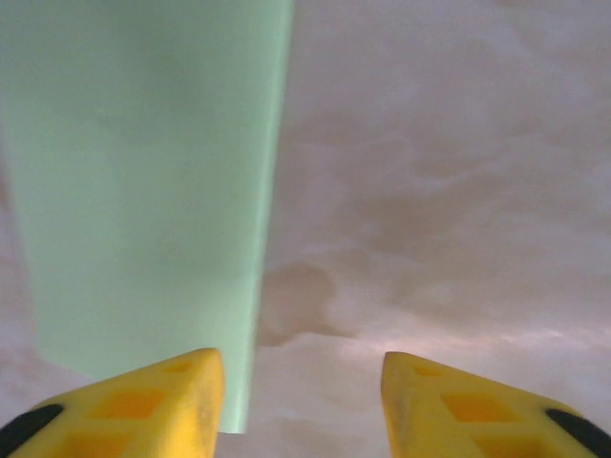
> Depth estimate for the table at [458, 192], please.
0.097 m
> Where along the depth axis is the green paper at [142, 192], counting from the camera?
0.123 m
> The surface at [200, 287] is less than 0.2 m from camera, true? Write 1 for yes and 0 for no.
1
